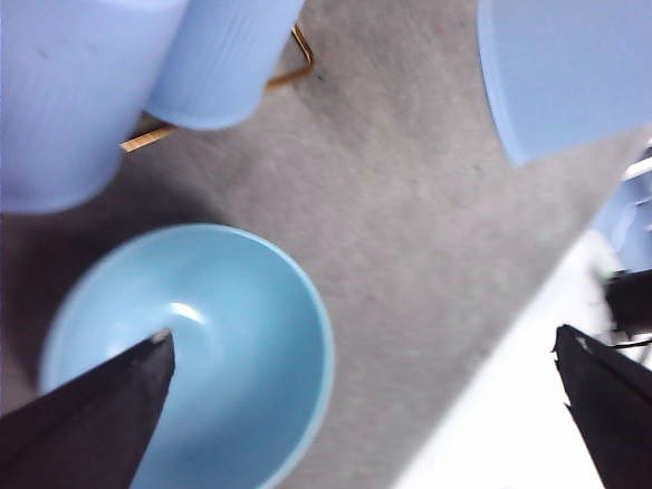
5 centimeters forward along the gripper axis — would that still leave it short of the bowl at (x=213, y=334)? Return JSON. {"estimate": true}
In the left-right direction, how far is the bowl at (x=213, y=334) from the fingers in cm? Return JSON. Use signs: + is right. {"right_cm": -8.0}
